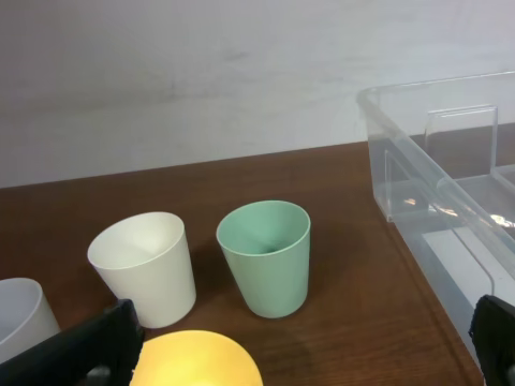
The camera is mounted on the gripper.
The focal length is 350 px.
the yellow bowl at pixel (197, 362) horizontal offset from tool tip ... 8.1 cm to the left
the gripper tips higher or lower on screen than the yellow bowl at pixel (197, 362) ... higher
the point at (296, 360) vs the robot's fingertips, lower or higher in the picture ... lower
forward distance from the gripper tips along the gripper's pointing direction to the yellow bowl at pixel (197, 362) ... 10.1 cm
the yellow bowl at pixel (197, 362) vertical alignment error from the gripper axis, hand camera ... 14.9 cm down
